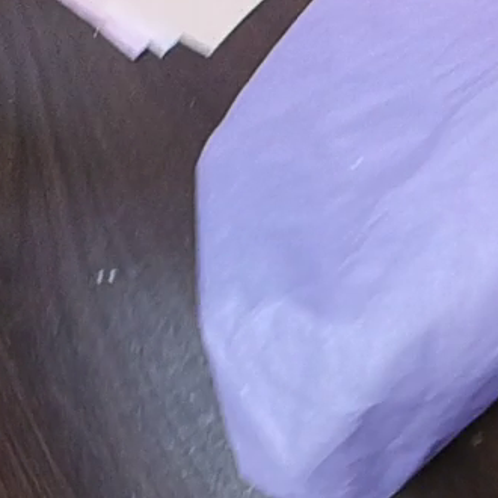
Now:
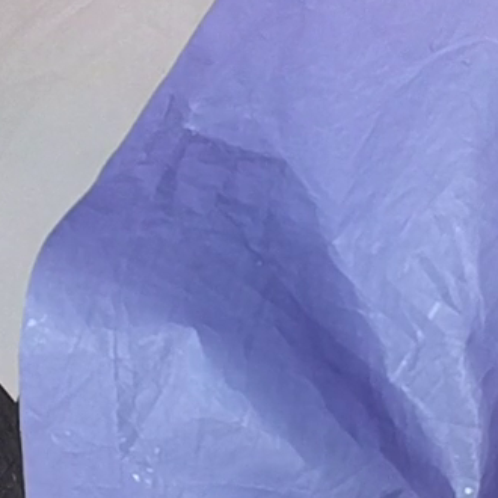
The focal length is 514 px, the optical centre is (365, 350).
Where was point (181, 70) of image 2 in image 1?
out of view
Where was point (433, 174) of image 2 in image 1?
out of view
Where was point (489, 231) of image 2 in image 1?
out of view
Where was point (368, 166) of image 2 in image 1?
out of view
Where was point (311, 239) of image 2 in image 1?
out of view
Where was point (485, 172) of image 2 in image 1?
out of view
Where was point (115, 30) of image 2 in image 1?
out of view
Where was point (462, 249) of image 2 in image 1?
out of view
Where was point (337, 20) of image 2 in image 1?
out of view
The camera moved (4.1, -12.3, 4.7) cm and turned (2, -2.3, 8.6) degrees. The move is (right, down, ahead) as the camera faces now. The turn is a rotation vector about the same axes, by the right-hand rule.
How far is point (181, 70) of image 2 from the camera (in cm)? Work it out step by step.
Match in image 1: out of view, so can't triangulate
Depth ≈ 13.2 cm
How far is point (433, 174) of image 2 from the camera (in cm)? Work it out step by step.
Match in image 1: out of view, so can't triangulate
Depth ≈ 10.2 cm
